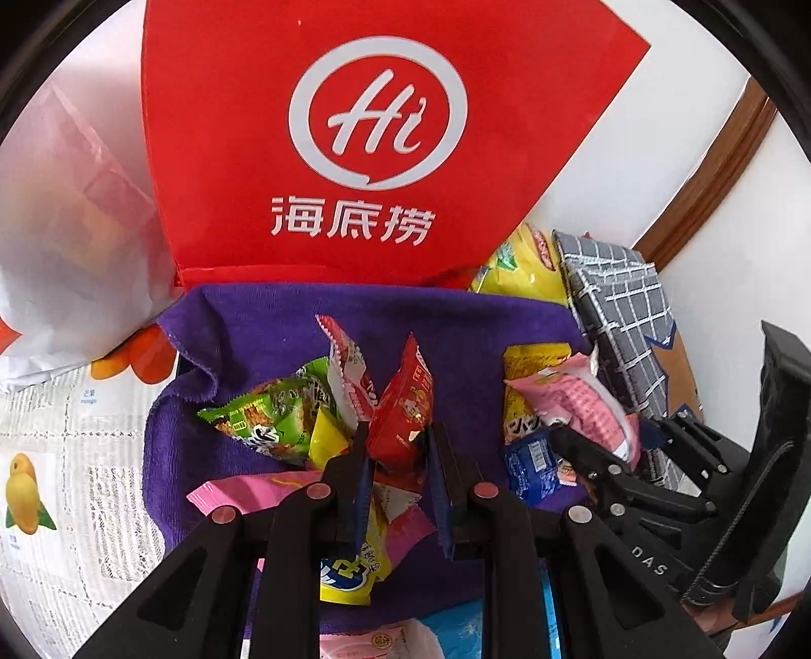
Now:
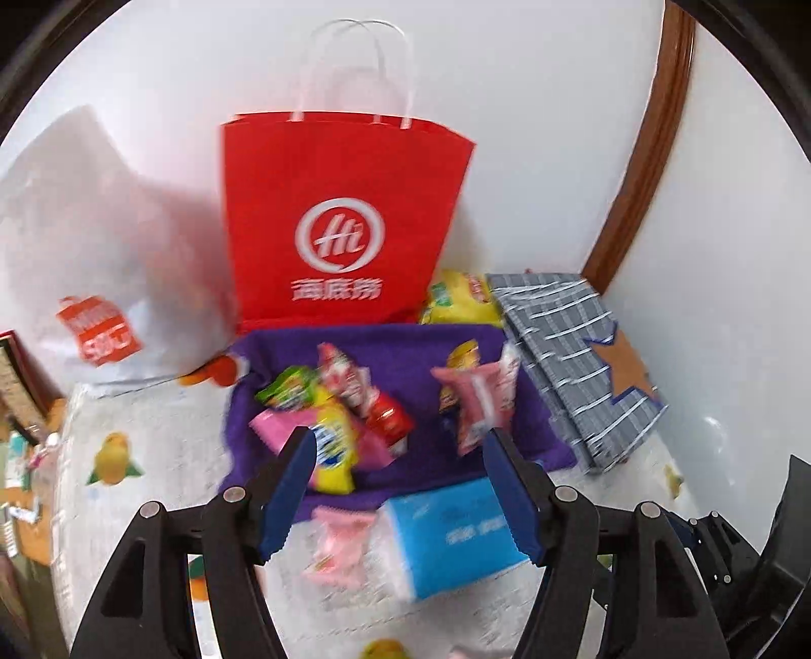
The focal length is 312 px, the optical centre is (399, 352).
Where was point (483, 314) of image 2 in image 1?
[550, 287]
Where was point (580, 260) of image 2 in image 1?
[637, 235]
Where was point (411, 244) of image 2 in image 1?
[506, 162]
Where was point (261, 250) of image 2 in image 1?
[210, 134]
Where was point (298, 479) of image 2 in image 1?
on the gripper
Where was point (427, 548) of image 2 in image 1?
out of view
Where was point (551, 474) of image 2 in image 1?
hidden
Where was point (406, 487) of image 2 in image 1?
[449, 575]
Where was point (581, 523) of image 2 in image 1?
on the gripper
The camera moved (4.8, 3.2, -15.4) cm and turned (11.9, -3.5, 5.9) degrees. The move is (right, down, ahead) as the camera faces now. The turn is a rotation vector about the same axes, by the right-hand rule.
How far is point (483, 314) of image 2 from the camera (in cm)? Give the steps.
Match in image 1: (550, 287)
Lens distortion: too large to triangulate
Depth ≈ 45.0 cm
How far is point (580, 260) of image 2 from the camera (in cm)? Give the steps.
Match in image 1: (637, 235)
Lens distortion: too large to triangulate
Depth ≈ 60.2 cm
